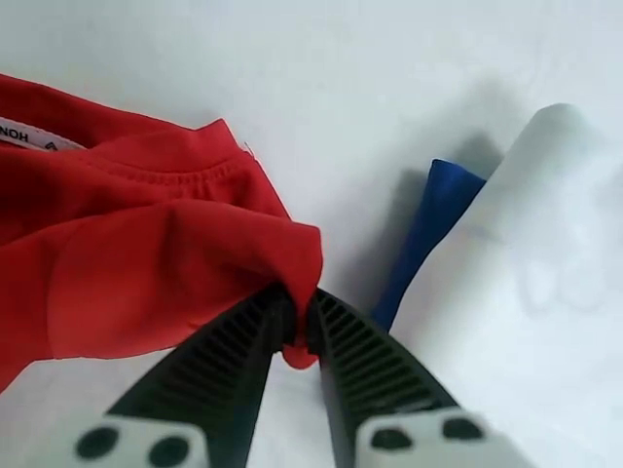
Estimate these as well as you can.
Prompt: Could you check if the spot at (521, 90) is closer to the camera than 40 cm? True or false?
Response: true

Prompt: The blue shirt @ (428, 229) to the white cloth @ (545, 253), how far?
Response: 4.3 cm

Prompt: Camera-wise, the blue shirt @ (428, 229) or the white cloth @ (545, 253), which is closer?
Response: the white cloth

Prompt: Depth of the spot at (274, 386) minus depth of the spot at (97, 132)?
Response: 2.6 cm

Prompt: Which is the more distant of the spot at (353, 344) and the spot at (318, 135)?
Response: the spot at (318, 135)

Prompt: whether the spot at (175, 75) is farther from the viewer than the spot at (381, 411)
True or false?
Response: true

Prompt: The spot at (381, 411) and the spot at (353, 344): distance?
Response: 2.5 cm

